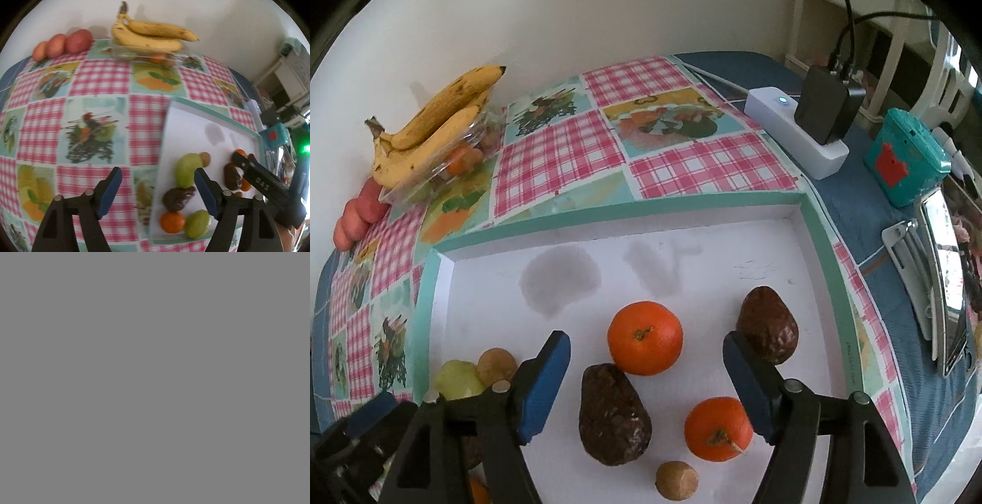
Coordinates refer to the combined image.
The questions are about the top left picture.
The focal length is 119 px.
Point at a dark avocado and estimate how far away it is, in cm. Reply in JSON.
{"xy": [177, 197], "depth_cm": 13.8}
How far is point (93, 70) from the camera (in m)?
0.200
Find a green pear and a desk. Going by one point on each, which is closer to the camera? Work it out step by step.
Green pear: at (184, 171), depth ≈ 15.0 cm
Desk: at (100, 81), depth ≈ 19.4 cm
Depths: 15.0 < 19.4
Closer to the camera: green pear
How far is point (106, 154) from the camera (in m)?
0.163
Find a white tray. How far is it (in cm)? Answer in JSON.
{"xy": [185, 124], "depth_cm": 20.9}
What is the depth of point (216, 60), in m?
0.368
